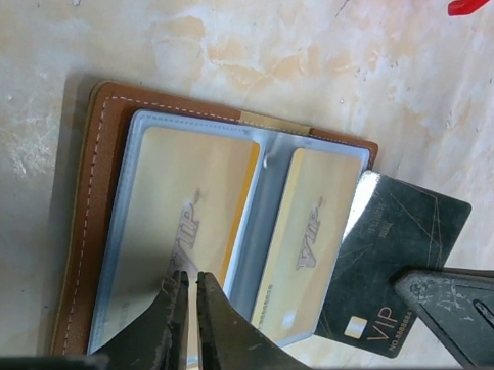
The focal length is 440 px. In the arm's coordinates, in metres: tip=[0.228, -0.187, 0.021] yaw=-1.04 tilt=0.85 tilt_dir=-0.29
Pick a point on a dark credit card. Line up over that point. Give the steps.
Dark credit card: at (405, 223)
Where the gripper would land: (191, 283)
Offset right in the picture: about 0.115 m
Offset up in the picture: about 0.001 m
Picture right, in the arm's axes = (cos(yaw), sin(yaw)) = (cos(-1.04), sin(-1.04)) = (0.506, -0.862)
Picture up, in the arm's axes = (-sin(yaw), cos(yaw)) = (0.862, 0.506)
Move = offset right * picture right + offset up * picture up = 0.115 * (0.506, -0.862) + 0.001 * (0.862, 0.506) = (0.059, -0.099) m
New position = tip + move = (0.228, -0.187) + (0.059, -0.099) = (0.287, -0.286) m
Distance to move = sqrt(0.059^2 + (-0.099)^2) = 0.115 m
Lined up to begin with (within 0.02 m)? 0.115 >= 0.02, so no
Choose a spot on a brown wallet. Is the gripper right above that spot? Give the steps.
Brown wallet: at (119, 98)
Where the gripper would land: (191, 283)
Offset right in the picture: about -0.022 m
Offset up in the picture: about 0.061 m
Picture right, in the arm's axes = (cos(yaw), sin(yaw)) = (cos(-1.04), sin(-1.04)) = (0.506, -0.862)
Picture up, in the arm's axes = (-sin(yaw), cos(yaw)) = (0.862, 0.506)
Move = offset right * picture right + offset up * picture up = -0.022 * (0.506, -0.862) + 0.061 * (0.862, 0.506) = (0.041, 0.050) m
New position = tip + move = (0.228, -0.187) + (0.041, 0.050) = (0.269, -0.137) m
Distance to move = sqrt(0.041^2 + 0.050^2) = 0.065 m
Lined up (within 0.02 m)? 0.065 >= 0.02, so no
